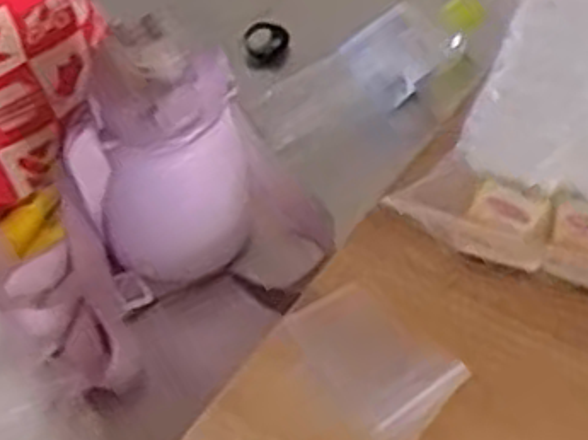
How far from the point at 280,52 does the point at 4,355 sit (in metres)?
0.38

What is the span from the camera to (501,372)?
0.67 metres

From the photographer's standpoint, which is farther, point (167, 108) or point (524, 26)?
point (524, 26)

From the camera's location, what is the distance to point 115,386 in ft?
2.39

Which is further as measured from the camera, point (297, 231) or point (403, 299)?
point (297, 231)

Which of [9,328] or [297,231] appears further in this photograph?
[297,231]

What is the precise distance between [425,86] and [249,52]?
15.3 centimetres

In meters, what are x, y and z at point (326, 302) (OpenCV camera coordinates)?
(0.020, 0.051, 0.701)

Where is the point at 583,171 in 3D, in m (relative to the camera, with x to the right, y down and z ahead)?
(0.168, -0.028, 0.671)

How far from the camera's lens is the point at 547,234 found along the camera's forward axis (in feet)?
2.28

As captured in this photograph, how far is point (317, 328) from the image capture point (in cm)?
68.5

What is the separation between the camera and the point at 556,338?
0.69m

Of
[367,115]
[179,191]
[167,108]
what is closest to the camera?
[167,108]

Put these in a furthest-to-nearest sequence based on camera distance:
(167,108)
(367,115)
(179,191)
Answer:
(367,115) > (179,191) > (167,108)

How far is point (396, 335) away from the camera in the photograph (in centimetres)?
68.2

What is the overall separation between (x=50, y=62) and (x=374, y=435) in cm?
34.1

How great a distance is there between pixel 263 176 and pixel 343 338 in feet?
0.49

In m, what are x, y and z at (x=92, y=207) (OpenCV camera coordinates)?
(-0.132, -0.008, 0.730)

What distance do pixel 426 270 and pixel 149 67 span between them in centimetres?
21.1

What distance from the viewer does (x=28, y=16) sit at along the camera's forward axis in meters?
0.74

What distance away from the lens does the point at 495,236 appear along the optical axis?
2.307 ft

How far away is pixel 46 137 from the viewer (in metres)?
0.79

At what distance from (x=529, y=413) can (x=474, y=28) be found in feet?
1.21
